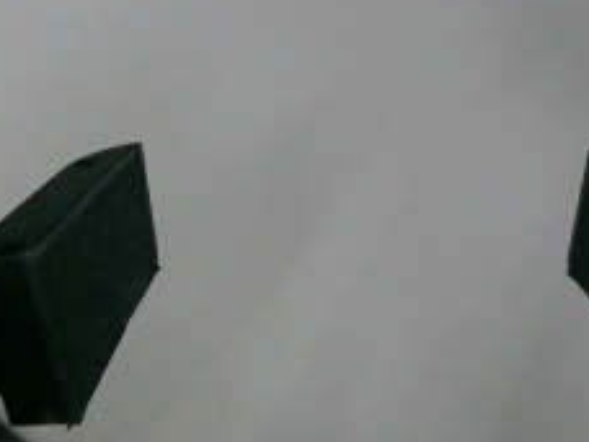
From the lens, the spot at pixel [424, 376] is about 21 cm away.
The depth at the spot at pixel [153, 21] is 27 cm.
When the spot at pixel [156, 355] and the spot at pixel [275, 21] are compared by camera distance, the farther is the spot at pixel [275, 21].
From the viewpoint of this photo, the spot at pixel [337, 65] is 26 cm away.
In camera coordinates, the spot at pixel [528, 435] has a depth of 21 cm.
From the lens, the spot at pixel [567, 311] is about 22 cm away.
